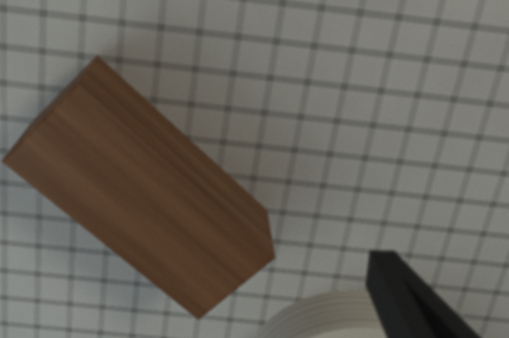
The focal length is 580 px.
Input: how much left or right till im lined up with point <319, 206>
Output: right by 6.1 cm
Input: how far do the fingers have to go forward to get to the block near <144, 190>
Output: 9.7 cm
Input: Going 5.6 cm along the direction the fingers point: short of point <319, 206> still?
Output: yes
